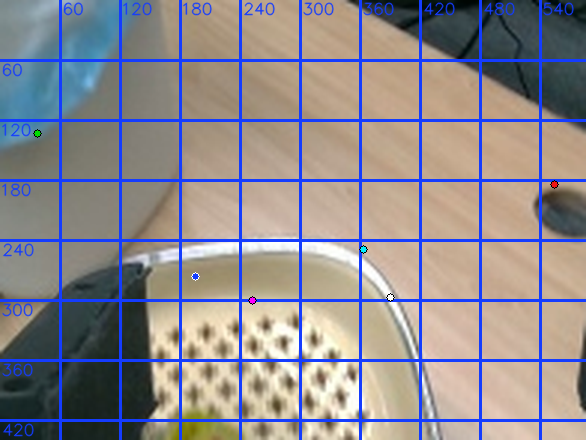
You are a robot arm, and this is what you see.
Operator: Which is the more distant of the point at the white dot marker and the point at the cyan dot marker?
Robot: the point at the cyan dot marker
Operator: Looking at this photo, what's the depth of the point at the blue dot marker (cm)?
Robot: 27.2 cm
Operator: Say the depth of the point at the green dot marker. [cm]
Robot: 28.8 cm
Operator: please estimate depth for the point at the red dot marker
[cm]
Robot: 47.5 cm
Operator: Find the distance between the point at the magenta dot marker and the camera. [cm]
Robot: 28.0 cm
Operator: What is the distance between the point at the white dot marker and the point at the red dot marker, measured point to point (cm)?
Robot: 27.8 cm
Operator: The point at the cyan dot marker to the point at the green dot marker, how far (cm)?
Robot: 22.3 cm
